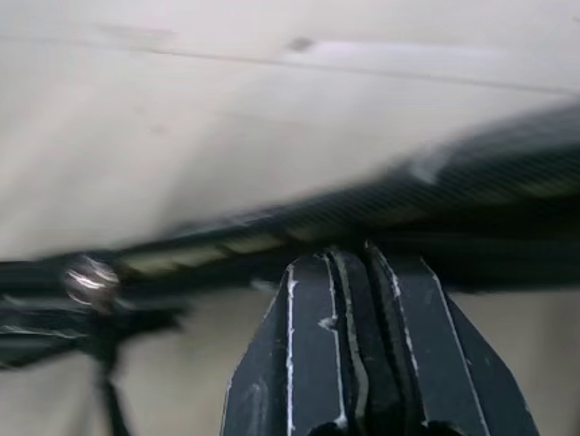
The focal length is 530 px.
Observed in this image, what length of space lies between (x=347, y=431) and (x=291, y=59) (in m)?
0.248

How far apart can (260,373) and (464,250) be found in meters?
0.041

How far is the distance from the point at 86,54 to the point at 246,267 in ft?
1.082

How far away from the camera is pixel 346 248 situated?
0.306 feet

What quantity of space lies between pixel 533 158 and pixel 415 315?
0.032 metres

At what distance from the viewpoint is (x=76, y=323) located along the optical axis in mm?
119

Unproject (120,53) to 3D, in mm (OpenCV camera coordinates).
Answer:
(-115, -112, 358)

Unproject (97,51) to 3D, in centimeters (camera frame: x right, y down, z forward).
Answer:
(-13.6, -11.8, 37.2)

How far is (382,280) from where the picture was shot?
0.077 meters

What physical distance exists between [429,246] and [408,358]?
0.028 m

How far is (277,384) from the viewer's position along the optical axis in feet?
0.203

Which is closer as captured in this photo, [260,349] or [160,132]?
[260,349]

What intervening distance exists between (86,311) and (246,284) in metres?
0.036

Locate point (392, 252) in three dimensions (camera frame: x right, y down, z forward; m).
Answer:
(0.016, 0.006, 0.085)

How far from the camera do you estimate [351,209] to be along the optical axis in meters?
0.092

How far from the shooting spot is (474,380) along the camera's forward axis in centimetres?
6.2

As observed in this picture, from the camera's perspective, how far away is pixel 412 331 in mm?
66

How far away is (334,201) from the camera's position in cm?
9.4

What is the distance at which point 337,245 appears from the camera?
0.094 m

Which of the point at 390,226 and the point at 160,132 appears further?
the point at 160,132
